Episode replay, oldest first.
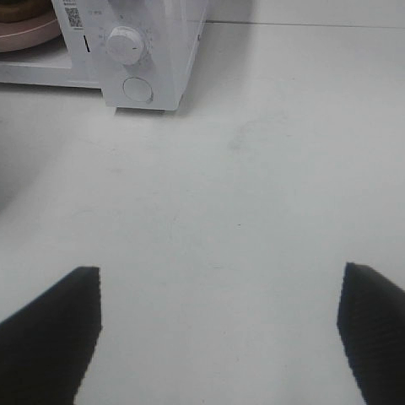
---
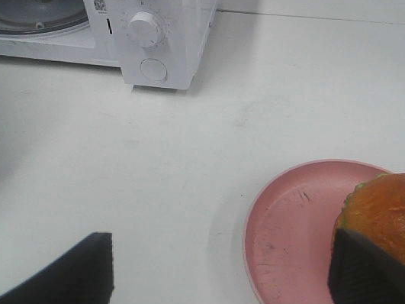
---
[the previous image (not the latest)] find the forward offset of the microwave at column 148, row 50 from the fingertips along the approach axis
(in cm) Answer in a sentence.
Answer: Counting only the direction the gripper points, the microwave at column 148, row 50 is ahead of the jaw tips by 38.3 centimeters.
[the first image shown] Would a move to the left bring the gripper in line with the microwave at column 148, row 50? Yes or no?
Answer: yes
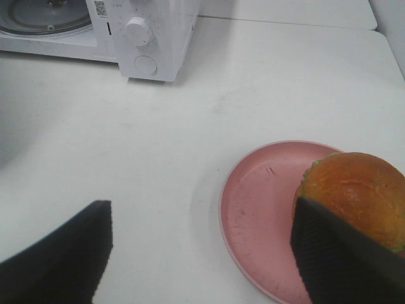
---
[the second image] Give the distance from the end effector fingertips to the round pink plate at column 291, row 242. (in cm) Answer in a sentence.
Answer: The separation between the fingertips and the round pink plate at column 291, row 242 measures 27.9 centimeters.
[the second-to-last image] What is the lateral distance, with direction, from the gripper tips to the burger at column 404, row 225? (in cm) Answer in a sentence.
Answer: In the left-right direction, the burger at column 404, row 225 is displaced from the claw by 13.7 centimeters to the right.
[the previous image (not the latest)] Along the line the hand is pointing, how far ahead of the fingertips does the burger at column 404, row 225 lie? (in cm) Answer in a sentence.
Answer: The axial distance from the jaws to the burger at column 404, row 225 is 14.3 centimeters.
